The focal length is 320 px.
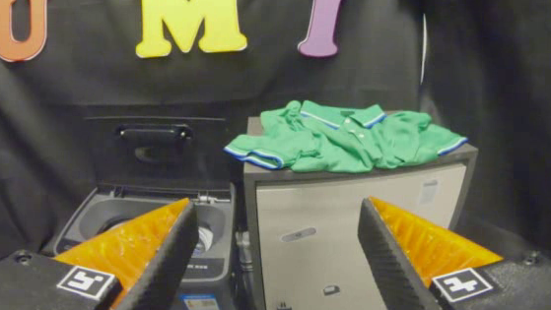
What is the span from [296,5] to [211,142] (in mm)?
583

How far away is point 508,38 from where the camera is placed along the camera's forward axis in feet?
1.911

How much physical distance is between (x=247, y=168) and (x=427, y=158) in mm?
301

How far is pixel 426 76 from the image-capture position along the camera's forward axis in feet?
3.234

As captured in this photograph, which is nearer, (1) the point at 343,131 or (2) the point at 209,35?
(1) the point at 343,131

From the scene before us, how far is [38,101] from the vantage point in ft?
3.051

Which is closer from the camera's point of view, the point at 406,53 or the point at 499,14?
the point at 499,14

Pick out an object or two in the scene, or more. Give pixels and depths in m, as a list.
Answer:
- cabinet (335, 255): 0.599 m
- green clothes (345, 137): 0.538 m

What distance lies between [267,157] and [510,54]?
66.2 cm

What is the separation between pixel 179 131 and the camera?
2.362 feet

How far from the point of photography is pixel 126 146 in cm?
72.5

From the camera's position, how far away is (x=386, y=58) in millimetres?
994

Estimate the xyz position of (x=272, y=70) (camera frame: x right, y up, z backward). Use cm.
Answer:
(-1.0, 31.7, -100.8)

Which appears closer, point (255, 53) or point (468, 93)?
point (468, 93)

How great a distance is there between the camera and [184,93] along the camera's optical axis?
1.001 meters

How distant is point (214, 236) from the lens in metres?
0.708

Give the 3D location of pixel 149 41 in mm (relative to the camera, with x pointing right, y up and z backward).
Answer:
(-410, 393, -894)

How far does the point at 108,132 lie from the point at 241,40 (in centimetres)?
52.6
